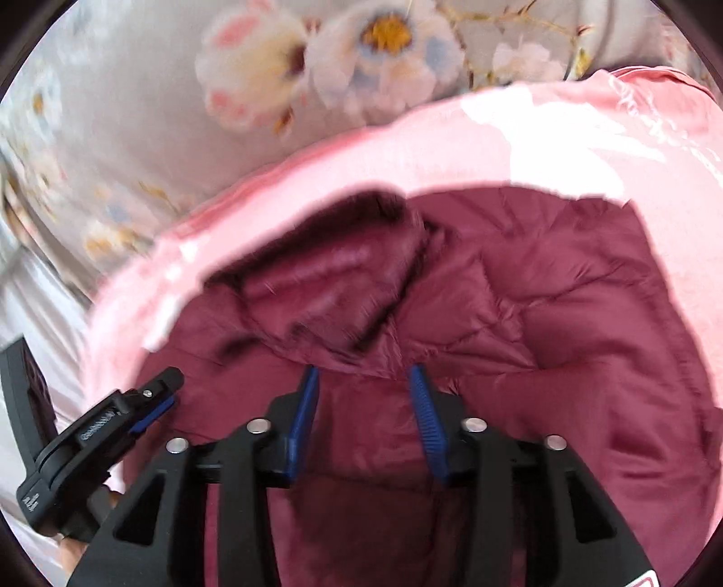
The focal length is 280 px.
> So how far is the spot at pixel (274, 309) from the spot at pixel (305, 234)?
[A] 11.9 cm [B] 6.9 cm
[B]
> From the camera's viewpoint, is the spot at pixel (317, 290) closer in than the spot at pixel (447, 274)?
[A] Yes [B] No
[B]
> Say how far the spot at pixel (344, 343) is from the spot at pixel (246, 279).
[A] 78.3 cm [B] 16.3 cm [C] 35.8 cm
[B]
